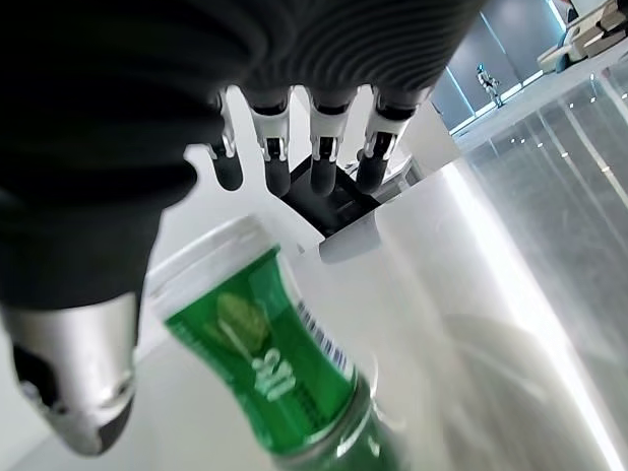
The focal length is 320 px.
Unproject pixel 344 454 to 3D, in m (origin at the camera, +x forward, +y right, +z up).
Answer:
(0.141, 0.014, -0.098)

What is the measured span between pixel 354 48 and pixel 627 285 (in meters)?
0.311

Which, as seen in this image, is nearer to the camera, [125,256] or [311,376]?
[125,256]

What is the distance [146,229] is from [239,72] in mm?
34

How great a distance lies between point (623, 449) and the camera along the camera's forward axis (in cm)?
17.5

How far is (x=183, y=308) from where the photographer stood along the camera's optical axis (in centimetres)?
11.6

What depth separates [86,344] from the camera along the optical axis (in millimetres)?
60

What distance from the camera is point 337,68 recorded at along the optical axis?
0.079 m

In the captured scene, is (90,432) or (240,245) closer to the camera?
(90,432)

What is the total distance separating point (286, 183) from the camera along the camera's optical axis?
0.193m

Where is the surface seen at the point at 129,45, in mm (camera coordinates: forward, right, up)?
(45, -26, 27)

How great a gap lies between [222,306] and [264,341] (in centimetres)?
2.2

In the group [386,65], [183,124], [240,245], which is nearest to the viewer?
[183,124]

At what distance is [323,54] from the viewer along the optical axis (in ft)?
0.240

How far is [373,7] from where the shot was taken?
0.209 ft

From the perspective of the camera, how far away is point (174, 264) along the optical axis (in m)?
0.118

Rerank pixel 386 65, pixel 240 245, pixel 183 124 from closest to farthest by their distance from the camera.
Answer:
pixel 183 124 < pixel 386 65 < pixel 240 245

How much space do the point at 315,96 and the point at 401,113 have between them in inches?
1.35

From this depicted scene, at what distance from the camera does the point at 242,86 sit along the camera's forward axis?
89 mm

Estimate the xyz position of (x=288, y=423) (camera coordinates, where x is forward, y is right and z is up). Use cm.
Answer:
(12.9, -1.1, -7.8)

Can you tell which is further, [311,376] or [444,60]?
[311,376]

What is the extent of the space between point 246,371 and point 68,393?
73 mm
